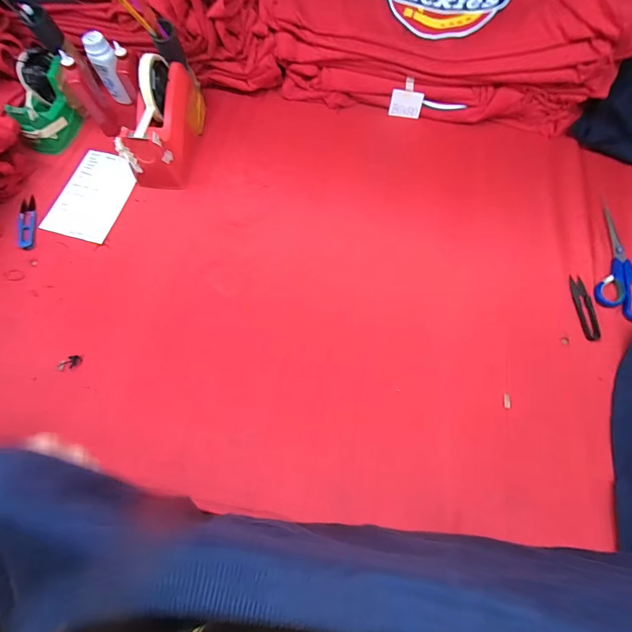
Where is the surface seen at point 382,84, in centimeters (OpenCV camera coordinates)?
(11.6, -40.1, 57.8)

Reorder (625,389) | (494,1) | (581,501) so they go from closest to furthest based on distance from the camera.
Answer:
1. (581,501)
2. (625,389)
3. (494,1)

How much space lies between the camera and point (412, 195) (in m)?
0.565

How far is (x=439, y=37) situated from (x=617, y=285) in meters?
0.472

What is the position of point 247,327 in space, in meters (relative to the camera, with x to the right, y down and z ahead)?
(-0.101, 0.016, 0.488)

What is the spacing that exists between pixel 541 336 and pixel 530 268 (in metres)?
0.107

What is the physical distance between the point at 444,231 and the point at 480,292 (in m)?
0.116

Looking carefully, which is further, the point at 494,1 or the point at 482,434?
the point at 494,1

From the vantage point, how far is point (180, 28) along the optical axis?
0.534m

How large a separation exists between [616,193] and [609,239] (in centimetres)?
9.7

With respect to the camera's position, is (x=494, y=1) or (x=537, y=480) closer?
(x=537, y=480)

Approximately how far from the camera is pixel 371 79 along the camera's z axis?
57.4 cm

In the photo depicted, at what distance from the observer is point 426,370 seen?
1.520 feet

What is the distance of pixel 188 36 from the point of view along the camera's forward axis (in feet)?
1.797

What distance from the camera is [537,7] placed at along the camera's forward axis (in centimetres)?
49.1

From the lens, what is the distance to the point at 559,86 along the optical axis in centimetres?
52.9

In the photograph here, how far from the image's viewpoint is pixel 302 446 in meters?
0.430

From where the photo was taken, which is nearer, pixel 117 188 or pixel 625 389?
pixel 625 389

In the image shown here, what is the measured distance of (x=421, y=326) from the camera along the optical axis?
49.4 cm

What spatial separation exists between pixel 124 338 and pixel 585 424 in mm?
624

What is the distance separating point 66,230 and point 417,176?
0.580m

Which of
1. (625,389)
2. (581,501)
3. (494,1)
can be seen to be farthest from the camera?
(494,1)

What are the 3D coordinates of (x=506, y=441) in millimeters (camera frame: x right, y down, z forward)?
(241, 159, 422)
